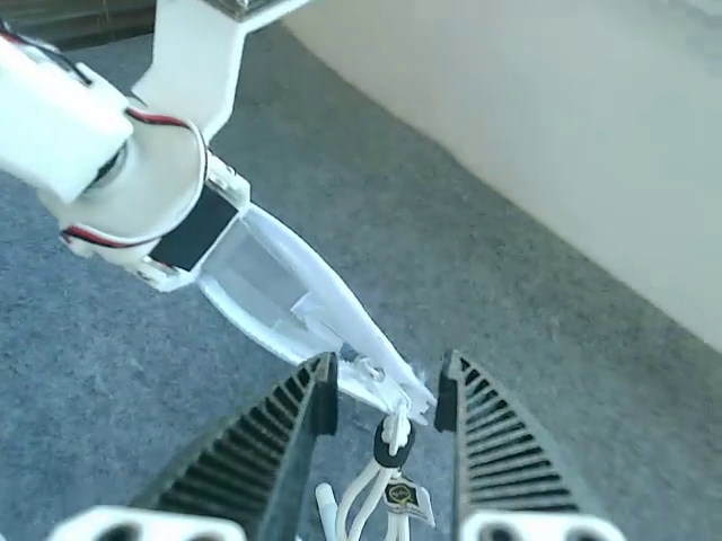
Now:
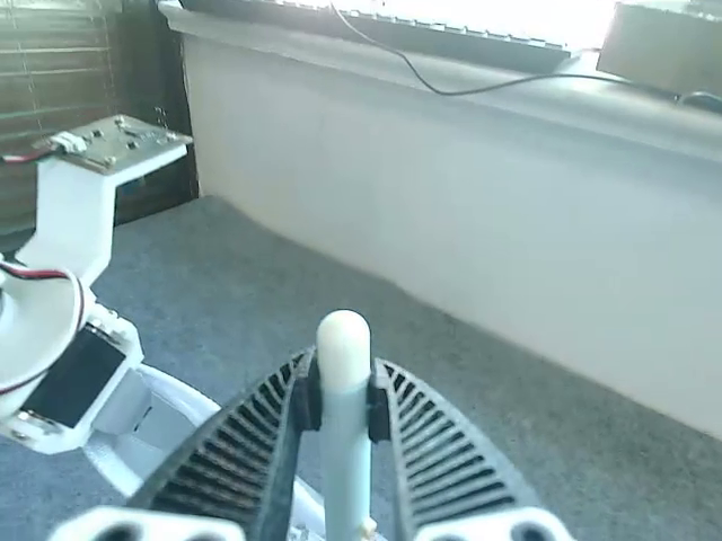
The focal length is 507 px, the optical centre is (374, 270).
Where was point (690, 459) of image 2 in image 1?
[707, 383]
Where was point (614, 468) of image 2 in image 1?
[630, 377]
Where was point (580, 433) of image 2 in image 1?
[605, 338]
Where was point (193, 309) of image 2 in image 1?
[235, 142]
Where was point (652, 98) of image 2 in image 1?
out of view
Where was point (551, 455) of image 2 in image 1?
[571, 355]
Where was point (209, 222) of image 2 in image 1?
[256, 39]
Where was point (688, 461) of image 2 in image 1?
[704, 385]
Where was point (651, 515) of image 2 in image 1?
[654, 428]
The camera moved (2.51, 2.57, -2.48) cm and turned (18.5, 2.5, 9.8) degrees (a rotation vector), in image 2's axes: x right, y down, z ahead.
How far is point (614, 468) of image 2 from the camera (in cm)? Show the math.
Match in image 1: (630, 377)
Lens distortion: small
Corrected for the turn = (630, 377) rotated by (-18.5, -2.5, -9.8) degrees = (661, 511)
Disparity in x = 661 − 614 = 47 px
Pixels from centre = 661 − 374 = 287 px
Depth = (focal length × move right − pixels from centre × move ahead) / disparity = (507 × 2.51 − 287 × (-2.48)) / 47 = (1272.57 − (-711.76)) / 47 = 1984.33 / 47 = 42.2 cm
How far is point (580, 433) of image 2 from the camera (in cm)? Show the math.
Match in image 1: (605, 338)
Lens distortion: small
Corrected for the turn = (605, 338) rotated by (-18.5, -2.5, -9.8) degrees = (621, 471)
Disparity in x = 621 − 580 = 41 px
Pixels from centre = 621 − 374 = 247 px
Depth = (focal length × move right − pixels from centre × move ahead) / disparity = (507 × 2.51 − 247 × (-2.48)) / 41 = (1272.57 − (-612.56)) / 41 = 1885.13 / 41 = 46.0 cm
